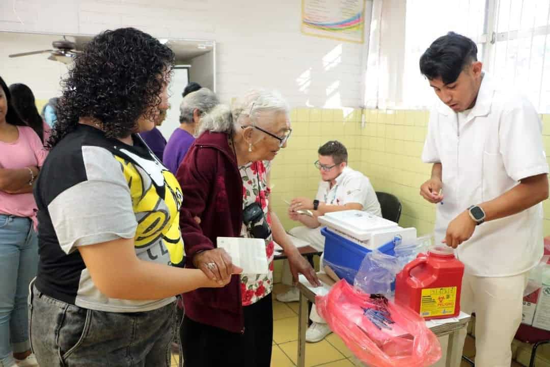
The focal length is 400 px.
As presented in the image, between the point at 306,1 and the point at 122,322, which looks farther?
the point at 306,1

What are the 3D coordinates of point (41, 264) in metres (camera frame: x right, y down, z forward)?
(-0.59, 0.21, 1.02)

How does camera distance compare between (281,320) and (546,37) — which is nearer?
(546,37)

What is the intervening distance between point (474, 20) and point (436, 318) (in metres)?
2.29

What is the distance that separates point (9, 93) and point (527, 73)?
3070 millimetres

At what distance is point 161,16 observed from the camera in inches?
127

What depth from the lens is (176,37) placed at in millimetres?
3295

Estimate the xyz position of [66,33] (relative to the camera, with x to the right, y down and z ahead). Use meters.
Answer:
(-1.55, -1.12, 3.00)

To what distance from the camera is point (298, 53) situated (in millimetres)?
3719

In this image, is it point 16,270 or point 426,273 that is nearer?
point 426,273

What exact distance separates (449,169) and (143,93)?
1.41 m

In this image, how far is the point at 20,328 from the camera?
245 cm

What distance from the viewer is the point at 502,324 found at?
1.68 meters

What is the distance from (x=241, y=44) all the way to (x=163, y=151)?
4.07 feet

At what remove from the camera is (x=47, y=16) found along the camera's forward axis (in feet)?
9.69

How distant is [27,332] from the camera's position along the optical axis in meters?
2.51

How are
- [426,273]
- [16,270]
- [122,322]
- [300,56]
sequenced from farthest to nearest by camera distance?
1. [300,56]
2. [16,270]
3. [426,273]
4. [122,322]

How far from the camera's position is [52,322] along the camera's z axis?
3.23ft

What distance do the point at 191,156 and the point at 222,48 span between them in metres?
2.24

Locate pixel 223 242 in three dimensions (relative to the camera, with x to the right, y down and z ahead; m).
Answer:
(-0.16, 0.19, 1.26)

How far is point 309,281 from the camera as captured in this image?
1840 millimetres

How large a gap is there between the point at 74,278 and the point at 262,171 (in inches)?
36.2

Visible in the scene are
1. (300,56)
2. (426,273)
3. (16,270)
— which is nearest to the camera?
(426,273)
